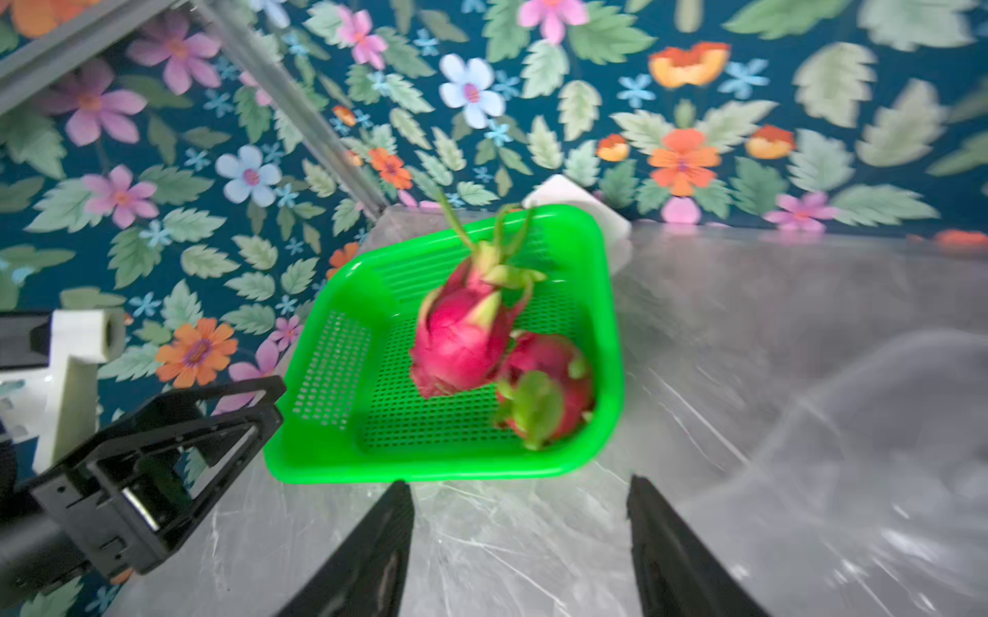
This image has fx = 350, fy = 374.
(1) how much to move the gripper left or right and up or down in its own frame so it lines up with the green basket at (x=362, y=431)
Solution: Left by 19.3 cm; down by 25.1 cm
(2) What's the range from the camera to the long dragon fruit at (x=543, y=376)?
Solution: About 25.4 cm
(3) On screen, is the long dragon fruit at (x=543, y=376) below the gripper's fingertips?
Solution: No
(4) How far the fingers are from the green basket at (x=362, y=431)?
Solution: About 41.2 cm
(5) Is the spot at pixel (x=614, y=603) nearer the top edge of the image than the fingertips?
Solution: No
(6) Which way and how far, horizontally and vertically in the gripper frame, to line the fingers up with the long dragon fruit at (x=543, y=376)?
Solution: Right by 2.3 cm; down by 7.2 cm
